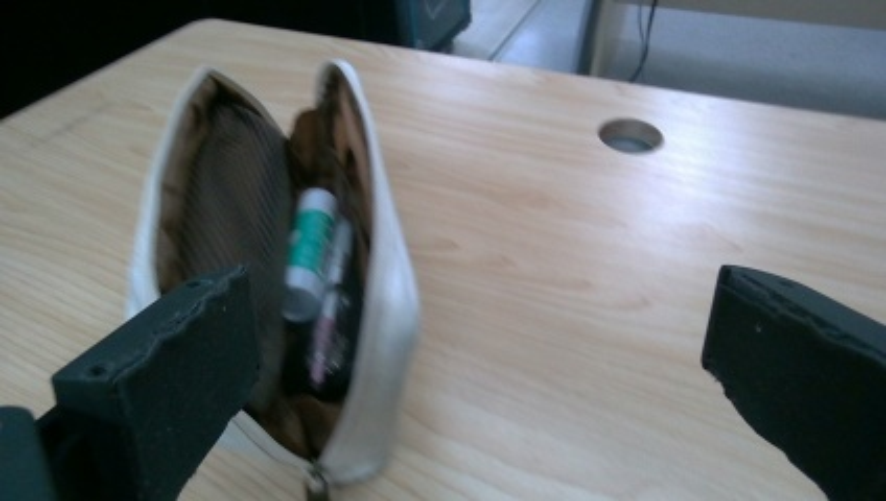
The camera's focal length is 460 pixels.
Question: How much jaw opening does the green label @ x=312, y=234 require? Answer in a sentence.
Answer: A gripper closing on the green label @ x=312, y=234 needs an opening of about 18 mm.

